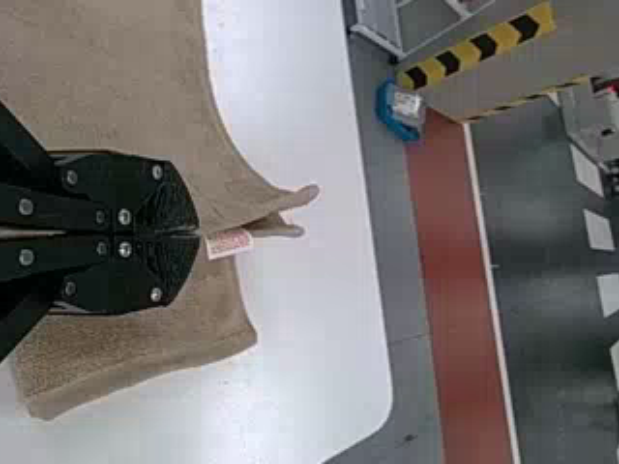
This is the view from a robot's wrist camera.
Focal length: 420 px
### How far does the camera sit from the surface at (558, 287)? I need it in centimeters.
Roughly 399.6 cm.

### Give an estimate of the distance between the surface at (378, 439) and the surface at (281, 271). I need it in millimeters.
The distance is about 1513 mm.

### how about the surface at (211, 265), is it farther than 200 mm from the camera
yes

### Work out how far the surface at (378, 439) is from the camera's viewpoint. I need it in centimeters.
That's 165.2 cm.

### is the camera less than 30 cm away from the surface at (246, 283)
no

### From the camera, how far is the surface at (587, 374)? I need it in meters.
Depth: 4.231 m.

